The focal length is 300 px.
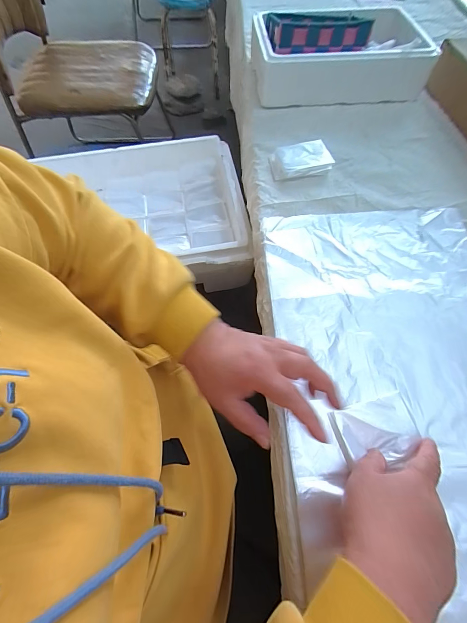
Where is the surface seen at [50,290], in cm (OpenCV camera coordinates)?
(-12.8, -1.5, 20.8)

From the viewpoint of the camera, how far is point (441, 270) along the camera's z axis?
0.424m

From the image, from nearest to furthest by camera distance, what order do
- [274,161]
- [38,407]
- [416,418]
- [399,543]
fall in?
[38,407]
[399,543]
[416,418]
[274,161]

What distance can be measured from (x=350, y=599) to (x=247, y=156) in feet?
1.905

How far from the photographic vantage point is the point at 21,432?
0.159m

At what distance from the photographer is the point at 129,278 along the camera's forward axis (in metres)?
0.298

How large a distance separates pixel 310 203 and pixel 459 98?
1.153 ft

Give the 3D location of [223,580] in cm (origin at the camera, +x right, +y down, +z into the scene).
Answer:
(-1.1, 26.4, 31.5)

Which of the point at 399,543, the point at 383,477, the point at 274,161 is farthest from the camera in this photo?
the point at 274,161

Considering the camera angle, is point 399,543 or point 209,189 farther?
point 209,189

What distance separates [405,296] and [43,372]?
1.341 feet

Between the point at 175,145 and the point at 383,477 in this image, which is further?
the point at 175,145

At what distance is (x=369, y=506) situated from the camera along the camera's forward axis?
25.0cm

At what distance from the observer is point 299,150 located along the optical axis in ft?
1.653

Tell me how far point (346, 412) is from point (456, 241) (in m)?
0.307

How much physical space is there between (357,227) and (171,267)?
293mm

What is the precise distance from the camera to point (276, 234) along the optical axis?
44.5 cm

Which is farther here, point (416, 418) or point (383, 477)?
point (416, 418)

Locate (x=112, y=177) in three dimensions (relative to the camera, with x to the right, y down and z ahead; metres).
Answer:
(-0.271, -0.302, 0.658)

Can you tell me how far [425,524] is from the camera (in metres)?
0.244

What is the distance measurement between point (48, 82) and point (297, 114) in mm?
860

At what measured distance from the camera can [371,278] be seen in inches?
16.38

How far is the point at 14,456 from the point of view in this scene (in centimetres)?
15.7
